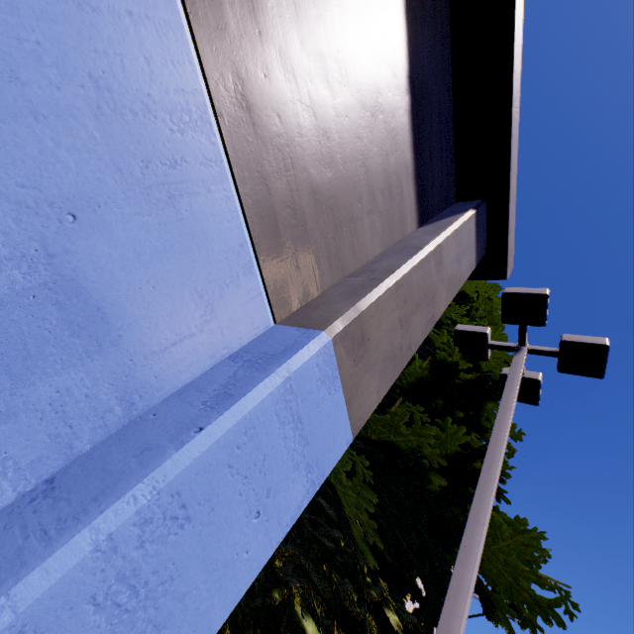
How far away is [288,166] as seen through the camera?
2357 mm

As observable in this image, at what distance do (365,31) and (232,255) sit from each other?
271 cm

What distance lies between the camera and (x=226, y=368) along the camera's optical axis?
1.93m

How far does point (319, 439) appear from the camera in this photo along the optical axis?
209 centimetres

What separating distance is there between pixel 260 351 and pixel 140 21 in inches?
69.6

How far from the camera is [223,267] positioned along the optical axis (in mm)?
1979

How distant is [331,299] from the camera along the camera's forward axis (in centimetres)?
262

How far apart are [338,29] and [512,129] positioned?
12.2ft

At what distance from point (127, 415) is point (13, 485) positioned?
1.50 feet

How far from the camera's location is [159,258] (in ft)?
5.46

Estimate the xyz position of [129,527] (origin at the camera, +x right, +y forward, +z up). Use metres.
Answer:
(-0.69, 1.16, -0.77)

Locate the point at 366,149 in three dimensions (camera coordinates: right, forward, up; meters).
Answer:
(0.49, 3.20, 1.69)

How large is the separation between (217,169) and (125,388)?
1323 mm

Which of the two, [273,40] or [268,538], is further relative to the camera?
[273,40]

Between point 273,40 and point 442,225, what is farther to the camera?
point 442,225

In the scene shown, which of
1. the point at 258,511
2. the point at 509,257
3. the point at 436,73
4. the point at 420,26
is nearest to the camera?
the point at 258,511

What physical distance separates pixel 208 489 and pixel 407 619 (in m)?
4.19

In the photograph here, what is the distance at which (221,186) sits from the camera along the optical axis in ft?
6.30

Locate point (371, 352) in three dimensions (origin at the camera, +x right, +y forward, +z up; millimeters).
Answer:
(447, 2580, -286)

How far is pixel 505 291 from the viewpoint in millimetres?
5777

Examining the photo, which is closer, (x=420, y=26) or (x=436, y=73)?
(x=420, y=26)

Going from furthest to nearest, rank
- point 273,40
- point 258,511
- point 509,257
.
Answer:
point 509,257
point 273,40
point 258,511

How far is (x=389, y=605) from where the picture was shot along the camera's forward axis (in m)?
3.93
